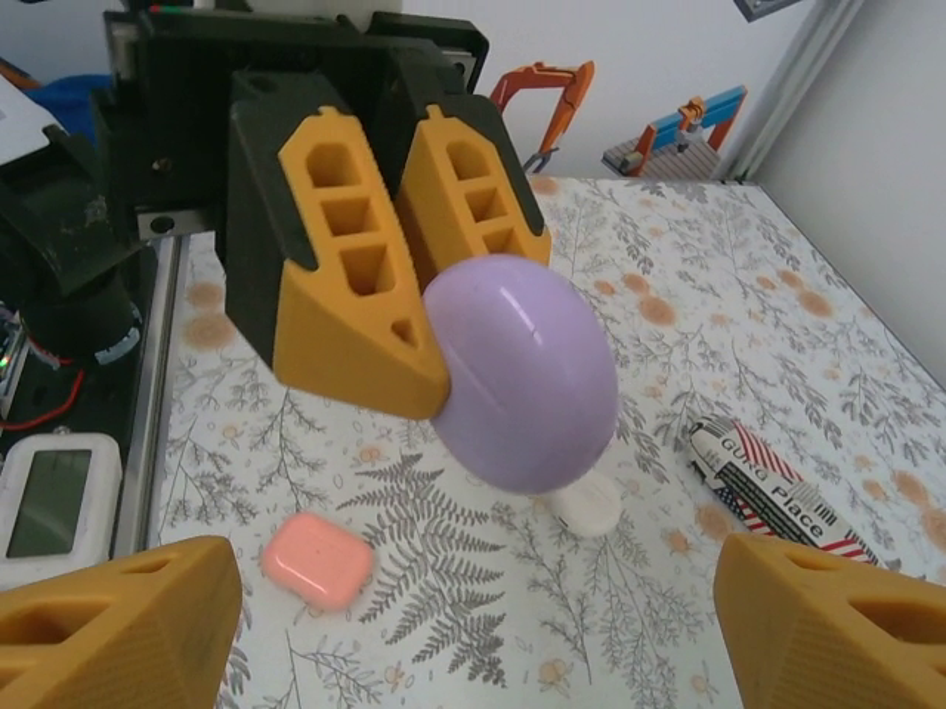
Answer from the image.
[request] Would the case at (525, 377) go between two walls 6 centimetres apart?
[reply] Yes
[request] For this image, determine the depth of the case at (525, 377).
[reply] ~4.0 inches
